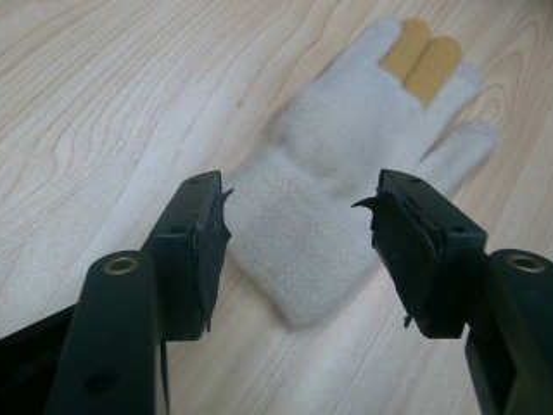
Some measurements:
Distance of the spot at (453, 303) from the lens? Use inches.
Roughly 3.2 in.
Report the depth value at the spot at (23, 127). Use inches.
Roughly 7.0 in.
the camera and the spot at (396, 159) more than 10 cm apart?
Yes.
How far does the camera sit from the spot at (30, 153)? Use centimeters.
Roughly 17.3 cm.
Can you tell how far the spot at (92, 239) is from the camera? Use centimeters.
Roughly 16.5 cm.
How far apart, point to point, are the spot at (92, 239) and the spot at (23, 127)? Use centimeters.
Roughly 6.6 cm.
